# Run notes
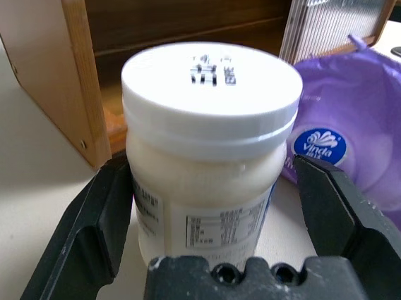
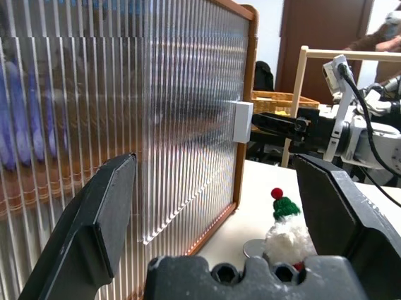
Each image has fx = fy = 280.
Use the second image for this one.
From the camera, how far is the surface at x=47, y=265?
2.4 inches
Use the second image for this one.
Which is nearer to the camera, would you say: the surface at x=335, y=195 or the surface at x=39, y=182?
the surface at x=335, y=195
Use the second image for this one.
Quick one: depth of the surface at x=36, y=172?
6.0 inches
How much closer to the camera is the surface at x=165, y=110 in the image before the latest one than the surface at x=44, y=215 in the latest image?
3.8 inches
